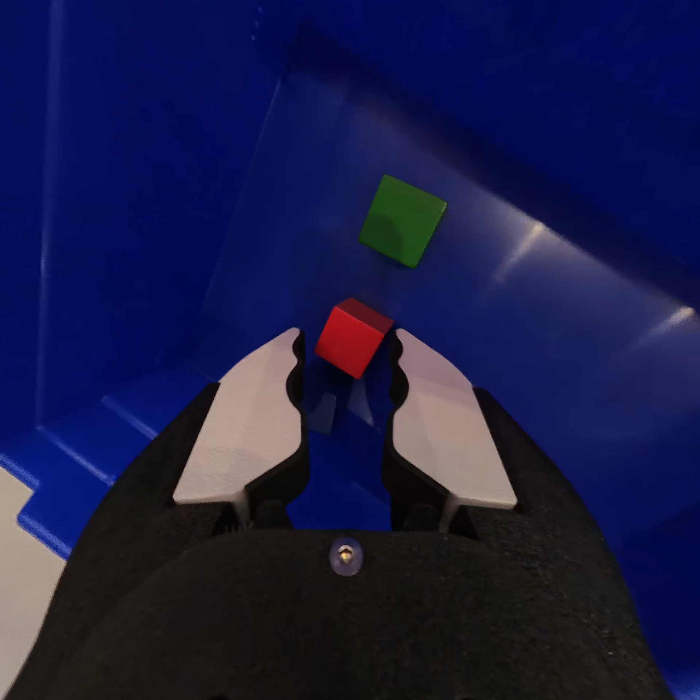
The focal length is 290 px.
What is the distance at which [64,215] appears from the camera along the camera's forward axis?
0.303 ft

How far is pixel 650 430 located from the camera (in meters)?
0.13

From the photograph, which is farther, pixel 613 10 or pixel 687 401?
pixel 687 401

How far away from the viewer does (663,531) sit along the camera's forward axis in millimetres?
140

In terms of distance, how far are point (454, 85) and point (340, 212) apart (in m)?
0.06

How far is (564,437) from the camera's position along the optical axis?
14.3 centimetres

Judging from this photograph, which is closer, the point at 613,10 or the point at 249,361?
the point at 613,10

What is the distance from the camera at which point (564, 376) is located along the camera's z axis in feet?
0.44

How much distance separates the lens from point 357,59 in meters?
0.12

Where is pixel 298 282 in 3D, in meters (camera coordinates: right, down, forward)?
(-0.027, -0.036, 0.156)

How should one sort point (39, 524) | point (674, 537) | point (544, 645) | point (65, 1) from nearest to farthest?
point (544, 645) < point (65, 1) < point (39, 524) < point (674, 537)

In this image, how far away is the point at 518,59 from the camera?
0.239ft

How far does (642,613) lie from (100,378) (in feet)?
0.91

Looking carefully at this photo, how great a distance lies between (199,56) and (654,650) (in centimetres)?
28.8

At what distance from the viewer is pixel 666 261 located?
4.32 inches

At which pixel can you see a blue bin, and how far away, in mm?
(151, 189), 110 mm

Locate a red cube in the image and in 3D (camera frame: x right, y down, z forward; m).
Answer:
[352, 339], at (0.001, -0.005, 0.129)

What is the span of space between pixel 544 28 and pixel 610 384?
13.0 centimetres

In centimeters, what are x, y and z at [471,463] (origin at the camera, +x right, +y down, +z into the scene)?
(2.9, 2.7, 7.0)

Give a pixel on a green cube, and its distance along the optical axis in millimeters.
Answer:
[403,221], 108 millimeters
